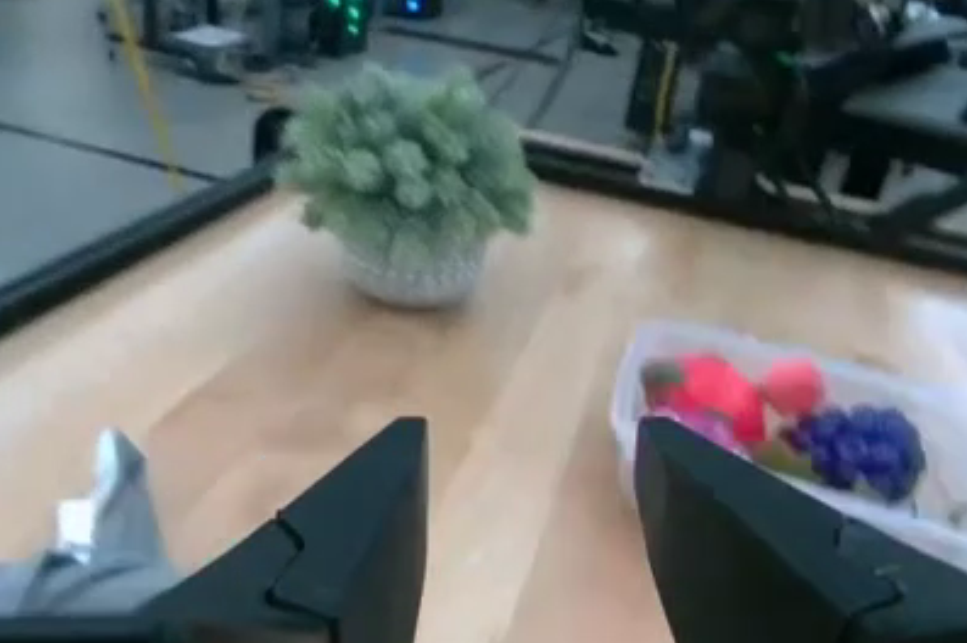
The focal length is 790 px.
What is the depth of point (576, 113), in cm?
328.9
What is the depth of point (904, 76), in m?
1.189
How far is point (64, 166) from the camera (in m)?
2.782
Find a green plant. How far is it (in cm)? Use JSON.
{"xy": [403, 157], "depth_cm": 42.6}
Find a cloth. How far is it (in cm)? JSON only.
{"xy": [105, 568], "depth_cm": 26.1}
